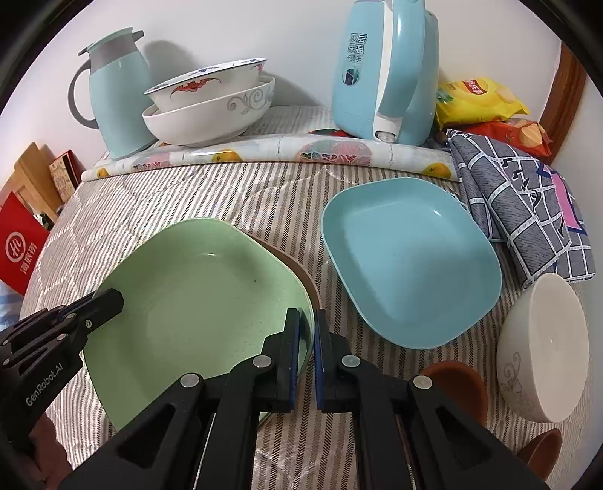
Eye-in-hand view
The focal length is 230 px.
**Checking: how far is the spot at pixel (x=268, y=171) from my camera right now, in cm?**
Roughly 24.4 centimeters.

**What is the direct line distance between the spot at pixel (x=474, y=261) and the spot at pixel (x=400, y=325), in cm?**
Roughly 9.4 centimeters.

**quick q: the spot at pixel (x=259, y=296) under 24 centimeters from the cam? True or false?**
True.

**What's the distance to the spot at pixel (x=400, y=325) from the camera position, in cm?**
Roughly 14.6 centimeters.

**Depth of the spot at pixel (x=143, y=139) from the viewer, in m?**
Roughly 0.285 meters.

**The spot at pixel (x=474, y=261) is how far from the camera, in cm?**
Roughly 16.4 centimeters.

